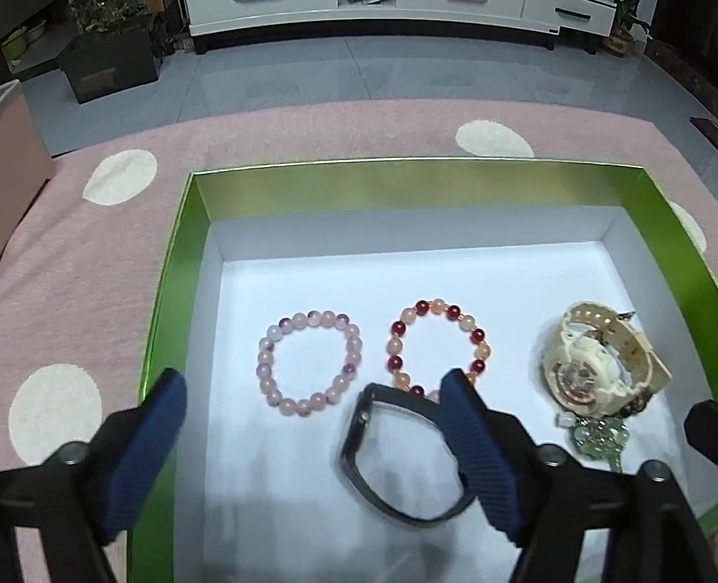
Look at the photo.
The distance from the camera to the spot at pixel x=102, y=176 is 28.6 cm.
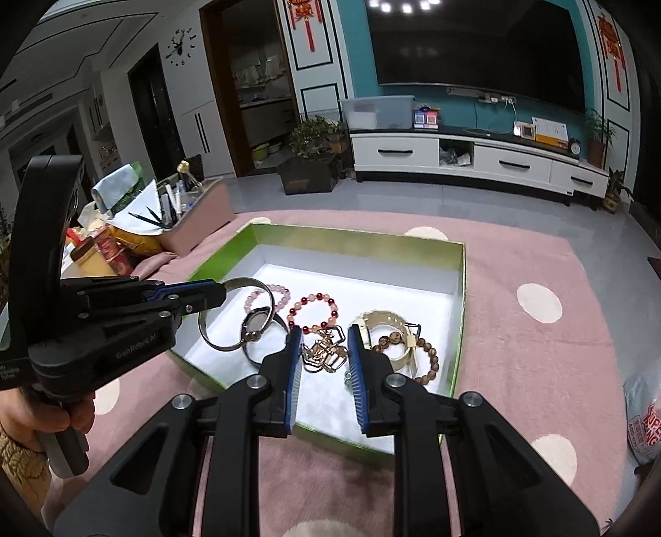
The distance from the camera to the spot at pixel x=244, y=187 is 222.5 cm.
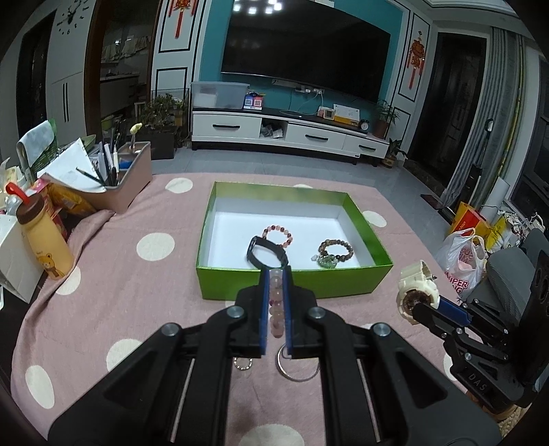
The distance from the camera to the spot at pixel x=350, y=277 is 27.2 cm.
